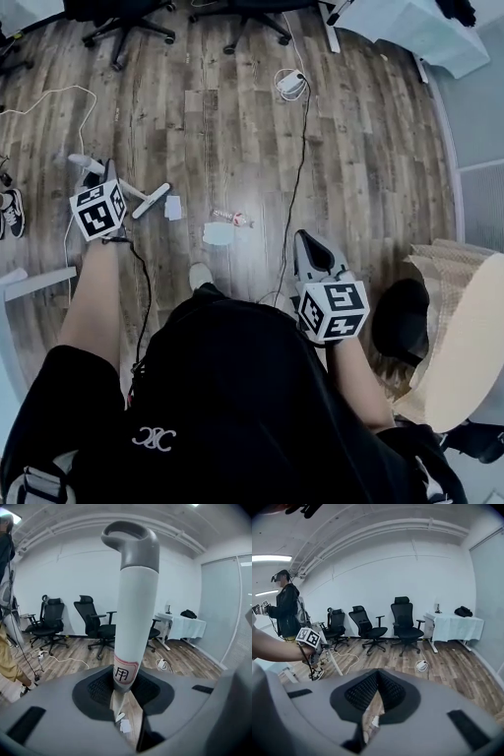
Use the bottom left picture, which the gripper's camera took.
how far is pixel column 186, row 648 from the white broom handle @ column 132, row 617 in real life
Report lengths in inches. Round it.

About 90 inches.

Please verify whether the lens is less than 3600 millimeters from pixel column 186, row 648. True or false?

True.

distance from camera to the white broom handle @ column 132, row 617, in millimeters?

About 45 millimeters.

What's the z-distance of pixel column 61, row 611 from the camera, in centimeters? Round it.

About 134 centimeters.

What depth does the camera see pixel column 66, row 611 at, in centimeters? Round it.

About 145 centimeters.

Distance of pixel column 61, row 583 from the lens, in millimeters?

About 1191 millimeters.

